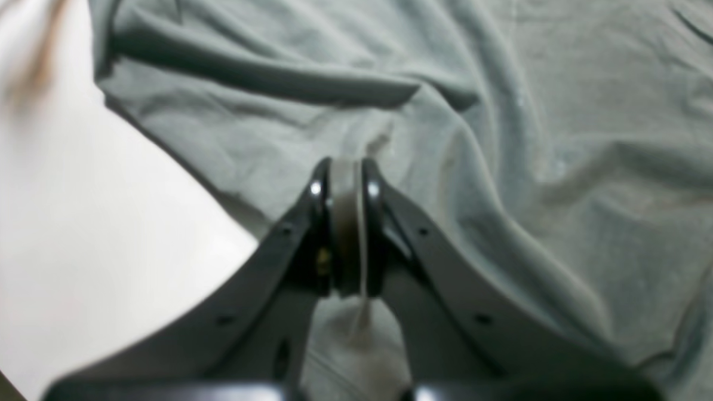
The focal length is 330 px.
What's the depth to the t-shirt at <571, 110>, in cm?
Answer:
Its depth is about 20.4 centimeters.
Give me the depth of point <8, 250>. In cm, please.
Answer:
Roughly 17.9 centimeters.
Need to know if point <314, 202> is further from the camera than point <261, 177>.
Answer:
no
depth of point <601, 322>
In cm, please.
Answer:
Depth: 16.8 centimeters.
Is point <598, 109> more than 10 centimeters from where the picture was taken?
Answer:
yes
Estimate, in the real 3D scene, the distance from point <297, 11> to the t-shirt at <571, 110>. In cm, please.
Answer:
Approximately 19.0 centimeters.
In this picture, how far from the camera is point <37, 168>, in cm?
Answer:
19.3 centimeters from the camera.
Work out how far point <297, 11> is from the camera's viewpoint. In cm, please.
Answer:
22.4 centimeters from the camera.
